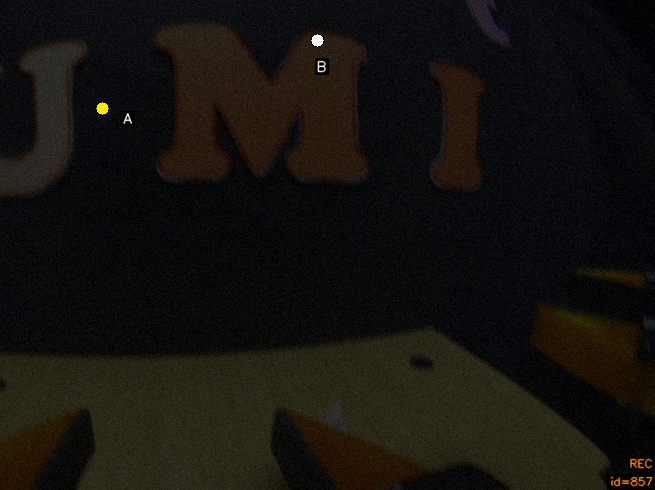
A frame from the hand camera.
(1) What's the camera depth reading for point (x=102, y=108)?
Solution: The distance between the camera and point (x=102, y=108) comes out to 0.402 m.
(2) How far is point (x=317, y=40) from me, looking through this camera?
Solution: From the viewpoint of this photo, point (x=317, y=40) is 0.506 m away.
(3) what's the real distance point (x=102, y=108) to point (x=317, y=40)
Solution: The straight-line distance between point (x=102, y=108) and point (x=317, y=40) is 0.381 m.
